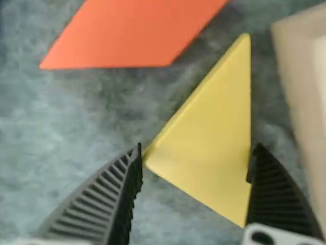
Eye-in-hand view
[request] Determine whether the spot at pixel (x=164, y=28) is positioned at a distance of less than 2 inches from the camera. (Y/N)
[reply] N.
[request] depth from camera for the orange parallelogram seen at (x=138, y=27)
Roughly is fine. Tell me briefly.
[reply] The orange parallelogram seen at (x=138, y=27) sits about 3 inches away.
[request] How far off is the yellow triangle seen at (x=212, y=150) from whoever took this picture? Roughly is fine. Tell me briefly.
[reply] 4 inches or so.
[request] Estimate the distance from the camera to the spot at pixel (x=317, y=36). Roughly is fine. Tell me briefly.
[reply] About 4 inches.
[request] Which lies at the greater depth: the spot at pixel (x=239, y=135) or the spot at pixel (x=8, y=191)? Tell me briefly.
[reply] The spot at pixel (x=8, y=191) sits farther back.
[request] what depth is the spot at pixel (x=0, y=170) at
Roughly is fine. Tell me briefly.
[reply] I'd say 5 inches.
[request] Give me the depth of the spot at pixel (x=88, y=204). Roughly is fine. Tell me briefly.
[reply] Estimated at 3 inches.
